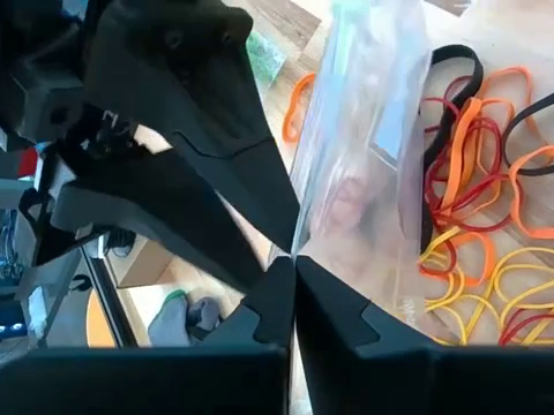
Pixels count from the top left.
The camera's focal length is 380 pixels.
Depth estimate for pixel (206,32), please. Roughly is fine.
around 11 centimetres
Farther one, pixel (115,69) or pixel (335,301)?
pixel (115,69)
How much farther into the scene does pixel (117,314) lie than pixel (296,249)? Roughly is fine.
around 40 centimetres
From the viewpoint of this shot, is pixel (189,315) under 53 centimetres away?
yes
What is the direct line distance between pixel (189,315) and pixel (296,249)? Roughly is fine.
around 32 centimetres
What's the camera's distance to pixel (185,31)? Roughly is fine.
around 11 centimetres
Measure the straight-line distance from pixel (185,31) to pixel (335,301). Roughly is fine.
around 8 centimetres
